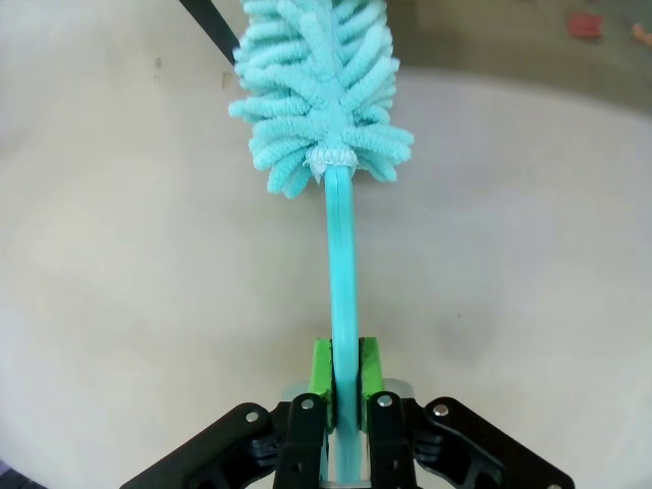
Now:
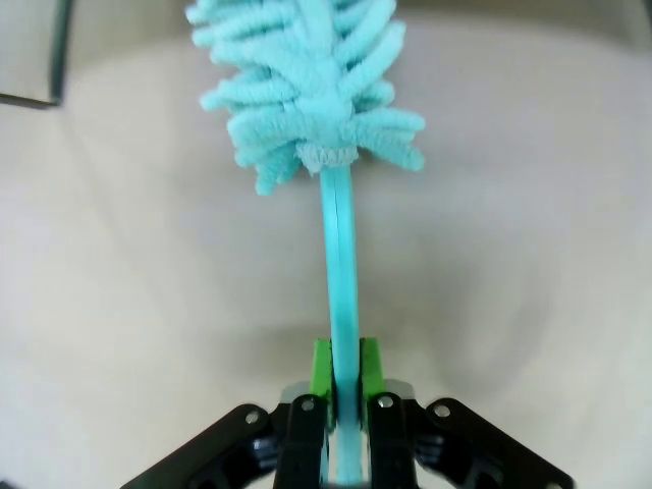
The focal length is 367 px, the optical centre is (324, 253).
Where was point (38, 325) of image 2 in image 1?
[188, 313]
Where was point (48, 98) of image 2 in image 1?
hidden
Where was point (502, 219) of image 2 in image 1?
[613, 240]
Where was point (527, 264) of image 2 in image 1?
[624, 272]
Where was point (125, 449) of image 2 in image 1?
hidden
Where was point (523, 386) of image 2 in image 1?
[616, 365]
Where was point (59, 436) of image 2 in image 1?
[170, 439]
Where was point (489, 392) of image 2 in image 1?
[596, 369]
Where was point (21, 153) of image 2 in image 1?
[205, 130]
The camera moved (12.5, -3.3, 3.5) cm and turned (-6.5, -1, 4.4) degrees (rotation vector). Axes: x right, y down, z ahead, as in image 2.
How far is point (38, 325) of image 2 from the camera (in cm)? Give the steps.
Same point in image 1: (188, 313)
Lens distortion: too large to triangulate
Estimated depth ≈ 21.0 cm
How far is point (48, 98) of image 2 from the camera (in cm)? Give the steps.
Same point in image 1: hidden, so can't triangulate
Estimated depth ≈ 17.5 cm
